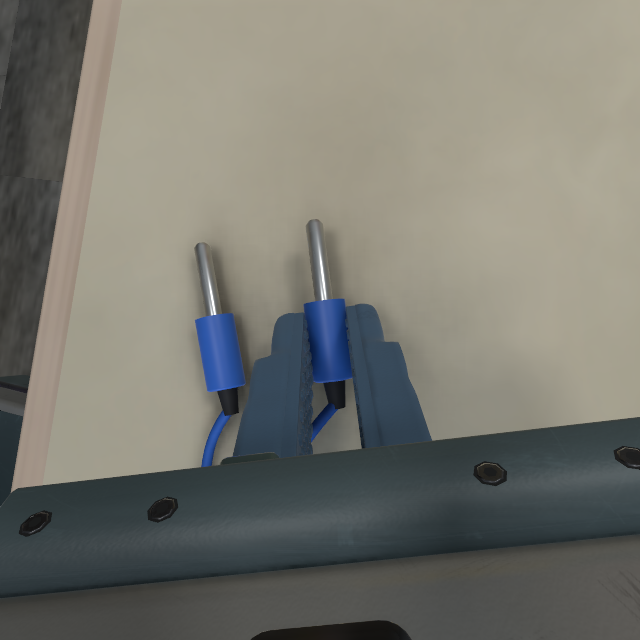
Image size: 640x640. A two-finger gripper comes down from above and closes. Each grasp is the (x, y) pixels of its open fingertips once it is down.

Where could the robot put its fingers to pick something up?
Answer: [[174, 354], [274, 353]]

